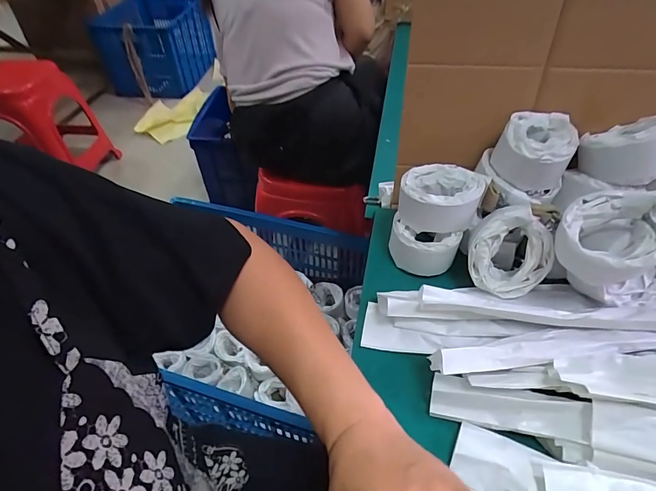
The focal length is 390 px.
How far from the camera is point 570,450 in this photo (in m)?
0.336

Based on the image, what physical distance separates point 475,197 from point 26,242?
414 mm

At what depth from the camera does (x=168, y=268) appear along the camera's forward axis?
0.256 meters

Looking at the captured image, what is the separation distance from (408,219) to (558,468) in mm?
285

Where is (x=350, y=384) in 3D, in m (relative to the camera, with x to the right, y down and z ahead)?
(0.017, 0.103, 0.287)

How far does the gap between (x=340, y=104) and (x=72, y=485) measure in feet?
2.756

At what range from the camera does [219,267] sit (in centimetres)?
30.6

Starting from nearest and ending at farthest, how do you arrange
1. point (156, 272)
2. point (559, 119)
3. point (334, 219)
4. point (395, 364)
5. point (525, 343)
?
point (156, 272)
point (525, 343)
point (395, 364)
point (559, 119)
point (334, 219)

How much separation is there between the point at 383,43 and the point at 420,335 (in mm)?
1265

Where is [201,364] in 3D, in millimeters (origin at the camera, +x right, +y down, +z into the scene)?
(-361, 339, 1107)

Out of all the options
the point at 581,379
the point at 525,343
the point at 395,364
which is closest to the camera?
the point at 581,379

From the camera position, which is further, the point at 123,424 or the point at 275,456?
the point at 275,456

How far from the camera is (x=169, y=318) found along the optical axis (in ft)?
0.906

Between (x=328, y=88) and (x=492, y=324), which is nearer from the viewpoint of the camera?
(x=492, y=324)

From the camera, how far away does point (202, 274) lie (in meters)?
0.291

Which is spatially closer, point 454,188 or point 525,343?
point 525,343

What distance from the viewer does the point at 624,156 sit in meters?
0.422

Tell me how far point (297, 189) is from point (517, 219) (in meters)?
0.705

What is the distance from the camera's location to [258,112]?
93.0cm

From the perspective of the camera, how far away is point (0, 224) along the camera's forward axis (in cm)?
16.4

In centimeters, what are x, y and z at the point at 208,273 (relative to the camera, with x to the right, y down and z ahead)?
(-9.1, 2.1, 29.6)

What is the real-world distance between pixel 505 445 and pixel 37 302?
376 millimetres

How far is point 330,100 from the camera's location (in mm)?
873
